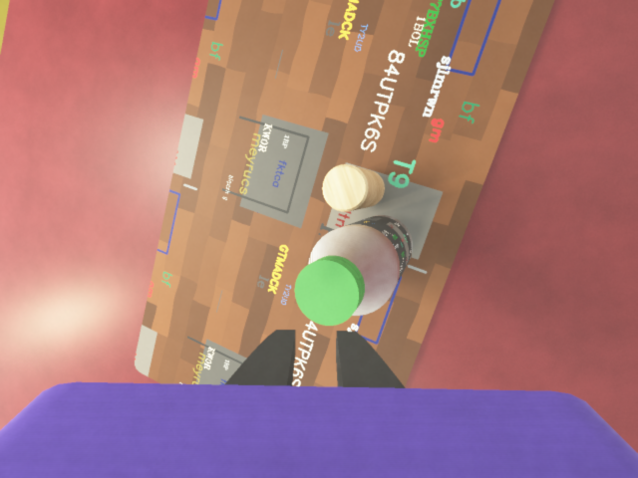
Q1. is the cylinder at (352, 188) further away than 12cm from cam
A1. Yes

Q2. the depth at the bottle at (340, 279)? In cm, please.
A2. Somewhere near 16.6cm.

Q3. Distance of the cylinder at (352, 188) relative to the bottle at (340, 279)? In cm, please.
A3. The distance is about 9.4cm.

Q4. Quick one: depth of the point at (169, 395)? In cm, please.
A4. The camera is 8.8cm from the point at (169, 395).

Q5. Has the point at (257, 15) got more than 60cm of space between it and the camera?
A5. No

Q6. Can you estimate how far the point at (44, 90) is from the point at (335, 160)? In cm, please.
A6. roughly 34.3cm

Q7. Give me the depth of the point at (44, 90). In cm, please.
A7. It's roughly 41.5cm from the lens.

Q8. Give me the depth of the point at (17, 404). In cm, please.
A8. Roughly 49.4cm from the viewpoint.

